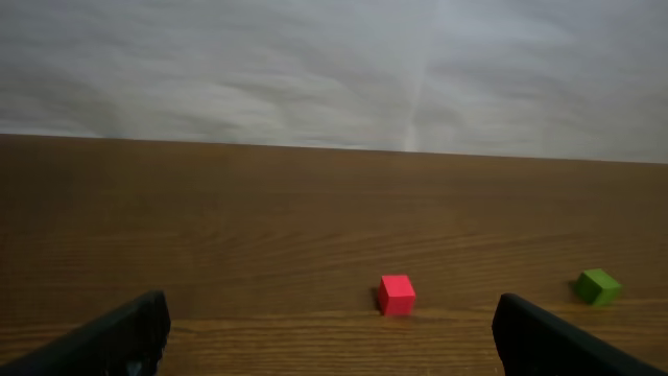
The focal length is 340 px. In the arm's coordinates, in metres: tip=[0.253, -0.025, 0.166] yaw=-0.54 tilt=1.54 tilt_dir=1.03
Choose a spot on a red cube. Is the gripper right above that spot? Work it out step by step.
Red cube: pixel (395, 291)
Spot straight below the gripper: below the picture
Gap right in the picture ≈ 0.069 m
Gap up in the picture ≈ 0.167 m
Picture right, in the arm's axes = (cos(yaw), sin(yaw)) = (cos(-0.54), sin(-0.54)) = (0.858, -0.514)
Picture up, in the arm's axes = (-sin(yaw), cos(yaw)) = (0.514, 0.858)
Move = gap right × picture right + gap up × picture up = 0.069 × (0.858, -0.514) + 0.167 × (0.514, 0.858) = (0.145, 0.108) m
Target = tip + move = (0.253, -0.025) + (0.145, 0.108) = (0.398, 0.083) m
Length of the move = √(0.145² + 0.108²) = 0.181 m
Lined up (within 0.02 m)? 0.181 ≥ 0.02, so no
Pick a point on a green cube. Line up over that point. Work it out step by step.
Green cube: pixel (597, 286)
Spot straight below the gripper: below the picture
Gap right in the picture ≈ 0.289 m
Gap up in the picture ≈ 0.213 m
Picture right, in the arm's axes = (cos(yaw), sin(yaw)) = (cos(-0.54), sin(-0.54)) = (0.858, -0.514)
Picture up, in the arm's axes = (-sin(yaw), cos(yaw)) = (0.514, 0.858)
Move = gap right × picture right + gap up × picture up = 0.289 × (0.858, -0.514) + 0.213 × (0.514, 0.858) = (0.357, 0.034) m
Target = tip + move = (0.253, -0.025) + (0.357, 0.034) = (0.610, 0.009) m
Length of the move = √(0.357² + 0.034²) = 0.359 m
Lined up already (within 0.02 m)? 0.359 ≥ 0.02, so no
